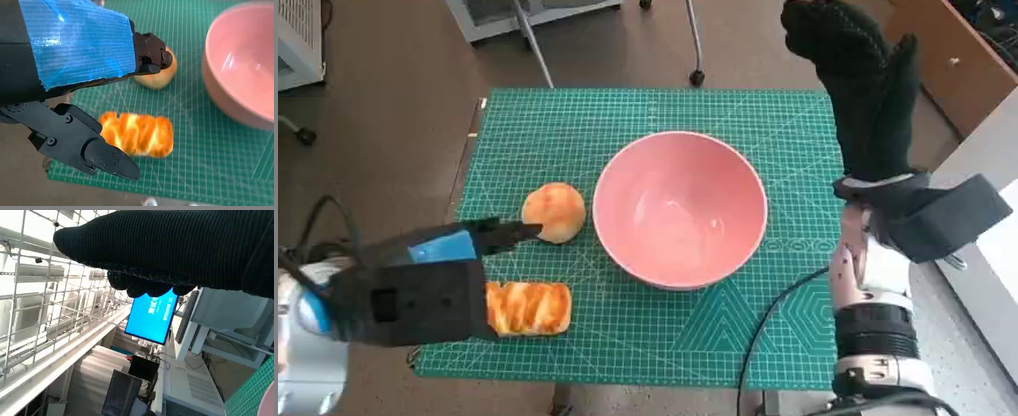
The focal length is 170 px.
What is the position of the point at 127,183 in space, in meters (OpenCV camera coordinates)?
(-0.013, 0.113, 0.237)

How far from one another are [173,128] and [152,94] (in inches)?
2.77

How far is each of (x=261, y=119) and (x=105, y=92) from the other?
0.760 feet

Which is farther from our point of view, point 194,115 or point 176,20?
point 176,20

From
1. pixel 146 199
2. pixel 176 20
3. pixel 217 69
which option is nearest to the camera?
pixel 146 199

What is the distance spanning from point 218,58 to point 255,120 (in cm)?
13.3

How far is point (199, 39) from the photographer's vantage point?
0.35 meters

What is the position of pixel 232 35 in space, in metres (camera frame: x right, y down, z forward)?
(0.159, -0.113, 0.276)

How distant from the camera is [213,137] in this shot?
0.855 ft

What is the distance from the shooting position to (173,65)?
277 mm

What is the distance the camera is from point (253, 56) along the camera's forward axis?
0.976 ft

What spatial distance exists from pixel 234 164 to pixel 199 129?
0.07 metres

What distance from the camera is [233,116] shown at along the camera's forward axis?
8.80 inches

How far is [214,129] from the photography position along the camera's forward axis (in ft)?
0.87

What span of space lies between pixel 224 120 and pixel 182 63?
0.13 m

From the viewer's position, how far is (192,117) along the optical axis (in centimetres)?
27.6

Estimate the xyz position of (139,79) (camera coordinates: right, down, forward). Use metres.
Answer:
(0.005, -0.042, 0.292)

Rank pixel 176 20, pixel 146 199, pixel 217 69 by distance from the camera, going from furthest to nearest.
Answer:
pixel 176 20, pixel 217 69, pixel 146 199

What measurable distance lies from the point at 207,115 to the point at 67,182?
240 mm

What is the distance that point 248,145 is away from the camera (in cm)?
25.4

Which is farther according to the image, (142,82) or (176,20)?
(176,20)

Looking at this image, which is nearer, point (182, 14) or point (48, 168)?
point (48, 168)

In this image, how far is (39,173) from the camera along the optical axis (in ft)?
0.82
